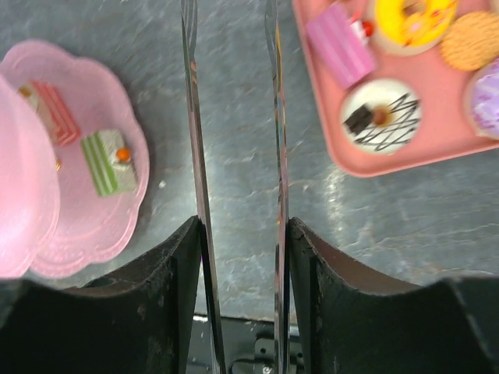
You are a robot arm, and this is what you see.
(1) From the fingertips, how far forward (along the gripper axis) is the pink cake slice at 341,50?
A: 86 mm
B: 715 mm
C: 174 mm
D: 353 mm
Solution: C
(2) The pink cake slice at 341,50 sideways from the fingers: how far?
A: left 85 mm
B: right 85 mm
Solution: B
(3) Would the gripper have to move left or right to meet the pink tray at 444,136?
A: left
B: right
Solution: B
(4) How far forward, along the gripper's axis, is the pink tray at 444,136 from the tips of the jaws?
A: 70 mm
B: 21 mm
C: 129 mm
D: 38 mm
Solution: C
